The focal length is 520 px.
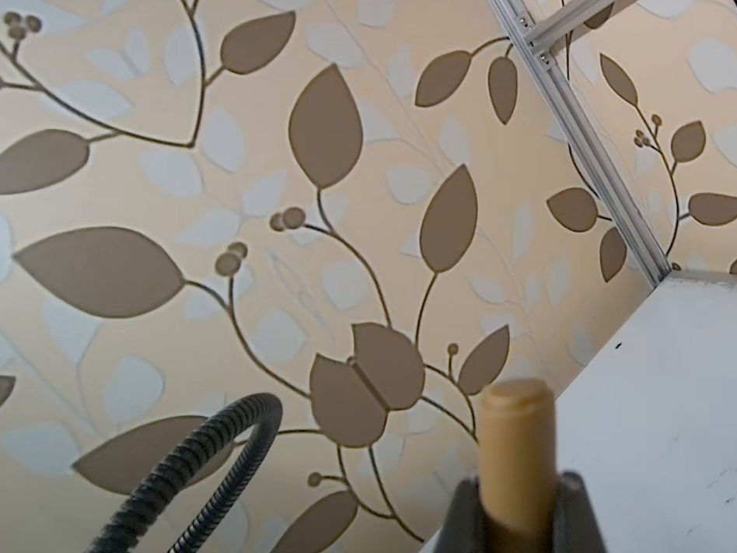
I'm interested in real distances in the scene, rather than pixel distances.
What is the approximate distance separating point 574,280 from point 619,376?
19.2 centimetres

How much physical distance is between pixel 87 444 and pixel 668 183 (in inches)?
30.90

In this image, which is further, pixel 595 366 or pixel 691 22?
pixel 595 366

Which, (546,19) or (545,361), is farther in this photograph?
(545,361)

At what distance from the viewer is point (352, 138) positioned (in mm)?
737

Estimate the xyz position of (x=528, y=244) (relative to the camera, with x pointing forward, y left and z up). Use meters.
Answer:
(0.791, -0.253, 0.046)

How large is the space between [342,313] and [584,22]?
50.0 centimetres

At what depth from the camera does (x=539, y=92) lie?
781 mm

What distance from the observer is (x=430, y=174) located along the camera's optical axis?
0.758m

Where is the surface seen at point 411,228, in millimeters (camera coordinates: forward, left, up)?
(758, -67, 66)

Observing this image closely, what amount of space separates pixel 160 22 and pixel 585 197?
0.633 meters

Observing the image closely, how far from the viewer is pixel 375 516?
2.539ft

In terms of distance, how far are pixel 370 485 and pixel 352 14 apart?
60.6cm

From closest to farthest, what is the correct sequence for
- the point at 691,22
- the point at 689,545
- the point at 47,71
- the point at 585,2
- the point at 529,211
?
the point at 689,545 < the point at 691,22 < the point at 585,2 < the point at 47,71 < the point at 529,211

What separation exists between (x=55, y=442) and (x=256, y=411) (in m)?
0.563

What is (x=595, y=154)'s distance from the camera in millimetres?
772

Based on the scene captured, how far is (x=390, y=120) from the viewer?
2.439ft

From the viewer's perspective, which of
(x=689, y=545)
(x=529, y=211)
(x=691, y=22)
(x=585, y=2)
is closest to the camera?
(x=689, y=545)

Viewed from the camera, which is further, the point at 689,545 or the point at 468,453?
the point at 468,453

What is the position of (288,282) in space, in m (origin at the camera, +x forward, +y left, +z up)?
(0.735, 0.092, -0.004)

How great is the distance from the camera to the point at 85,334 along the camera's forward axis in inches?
27.69

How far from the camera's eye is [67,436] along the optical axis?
70.8 cm

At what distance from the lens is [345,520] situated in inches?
30.22
